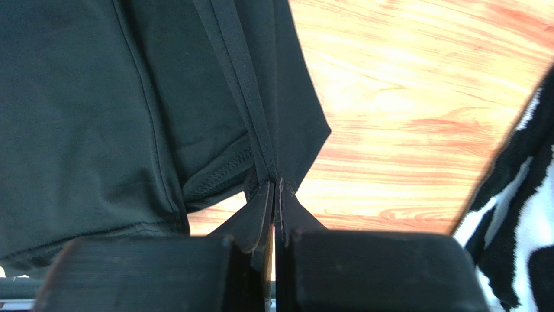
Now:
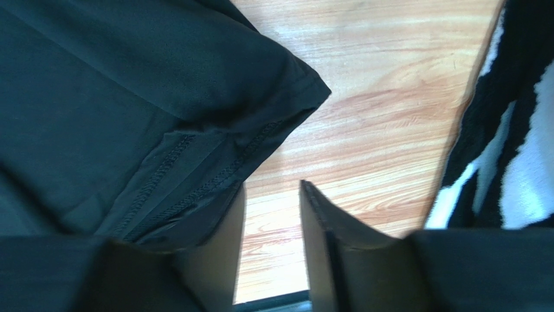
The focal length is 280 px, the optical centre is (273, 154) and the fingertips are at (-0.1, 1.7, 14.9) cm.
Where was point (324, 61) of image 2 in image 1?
[419, 86]
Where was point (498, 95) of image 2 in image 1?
[525, 148]
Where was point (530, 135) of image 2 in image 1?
[546, 181]
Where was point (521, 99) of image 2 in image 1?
[540, 154]
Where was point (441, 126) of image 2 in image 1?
[479, 162]
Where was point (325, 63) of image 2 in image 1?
[419, 87]
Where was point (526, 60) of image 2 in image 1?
[549, 127]
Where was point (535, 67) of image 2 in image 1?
[552, 133]
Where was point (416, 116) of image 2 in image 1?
[465, 148]
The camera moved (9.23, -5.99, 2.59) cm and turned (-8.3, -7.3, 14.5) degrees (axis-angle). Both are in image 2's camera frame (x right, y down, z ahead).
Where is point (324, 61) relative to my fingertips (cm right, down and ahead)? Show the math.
Same point in image 1: (419, 86)
Lens distortion: small
With the camera's turn undone = (419, 86) rotated by (8.3, 7.3, -14.5) degrees = (447, -11)
Parallax in x = 447 - 324 = 123 px
Pixels from centre = 447 - 273 = 174 px
Depth = (focal length * move right - pixels from centre * move ahead) / parallax = (280 * 9.23 - 174 * 2.59) / 123 = (2584.4 - 450.66) / 123 = 2133.74 / 123 = 17.3 cm
Right of the camera = (x - centre x) * depth / focal length = (324 - 273) * 17.3 / 280 = 3.2 cm
Down from the camera = (y - centre y) * depth / focal length = (61 - 154) * 17.3 / 280 = -5.7 cm
From the fingertips = (right, down, depth) - fingertips = (3.2, -5.7, 17.3) - (-0.1, 1.7, 14.9) = (3.3, -7.4, 2.4) cm
Is that point where the fingertips would close? no
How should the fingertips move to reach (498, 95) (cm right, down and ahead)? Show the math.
Same point in image 1: (525, 148)
Lens distortion: small
With the camera's turn undone = (525, 148) rotated by (8.3, 7.3, -14.5) degrees = (591, 24)
Parallax in x = 591 - 498 = 93 px
Pixels from centre = 591 - 273 = 318 px
Depth = (focal length * move right - pixels from centre * move ahead) / parallax = (280 * 9.23 - 318 * 2.59) / 93 = (2584.4 - 823.62) / 93 = 1760.78 / 93 = 18.9 cm
Right of the camera: about 15.4 cm
Down from the camera: about -4.1 cm
From the fingertips = (right, down, depth) - fingertips = (15.4, -4.1, 18.9) - (-0.1, 1.7, 14.9) = (15.5, -5.8, 4.0) cm
Is that point where the fingertips would close? no
